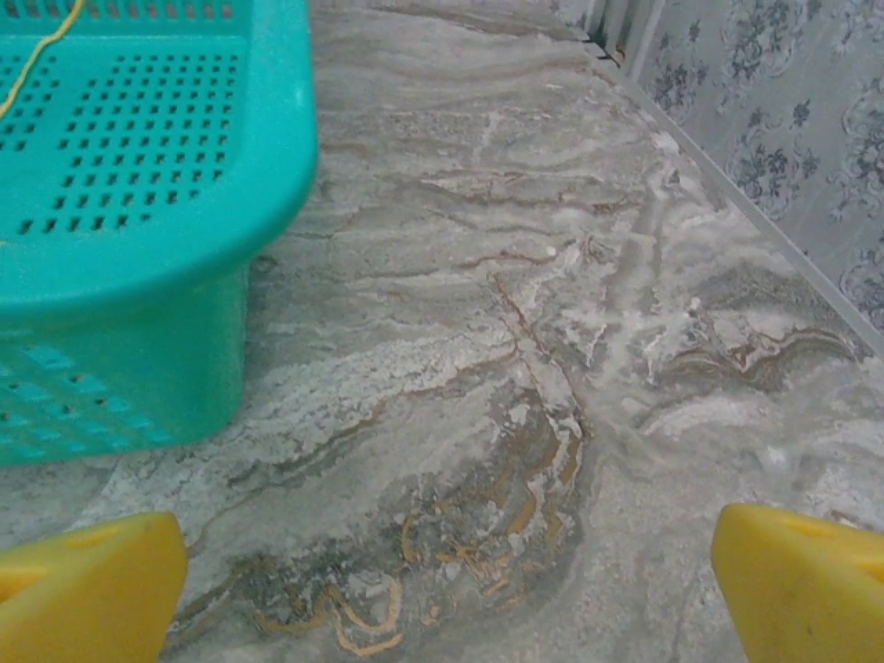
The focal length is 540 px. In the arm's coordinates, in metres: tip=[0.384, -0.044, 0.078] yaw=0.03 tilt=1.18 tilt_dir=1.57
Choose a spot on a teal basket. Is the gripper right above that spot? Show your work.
Teal basket: at (158, 131)
Going straight down, the gripper lands at: (434, 627)
Gap right in the picture: about -0.137 m
Gap up in the picture: about 0.216 m
Picture right, in the arm's axes = (cos(yaw), sin(yaw)) = (cos(0.03), sin(0.03)) = (1.000, 0.030)
Picture up, in the arm's axes = (-sin(yaw), cos(yaw)) = (-0.030, 1.000)
Move = gap right * picture right + gap up * picture up = -0.137 * (1.000, 0.030) + 0.216 * (-0.030, 1.000) = (-0.143, 0.212) m
Goal = tip + move = (0.384, -0.044) + (-0.143, 0.212) = (0.241, 0.168) m
Length of the move = sqrt((-0.143)^2 + 0.212^2) = 0.256 m
Lined up (within 0.02 m)? 0.256 >= 0.02, so no
